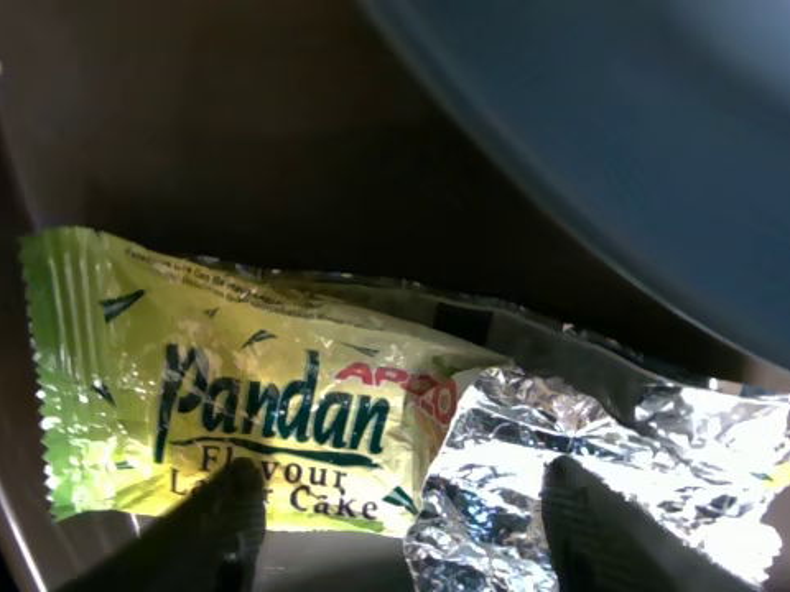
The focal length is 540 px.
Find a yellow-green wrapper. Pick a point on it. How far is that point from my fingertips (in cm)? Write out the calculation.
Where the fingertips would meet: at (392, 485), depth ≈ 9.5 cm
Yellow-green wrapper: at (208, 369), depth ≈ 8.6 cm
Forward = object depth − fingertip depth = 8.6 − 9.5 = -0.9 cm
Right of the fingertips ≈ -3.0 cm
Down from the fingertips ≈ -2.2 cm
Total distance = √(forward² + right² + down²) = √((-0.9)² + (-3.0)² + (-2.2)²) = 3.8 cm
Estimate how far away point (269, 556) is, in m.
0.115
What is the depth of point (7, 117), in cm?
8.3
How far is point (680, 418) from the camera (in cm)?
8.2
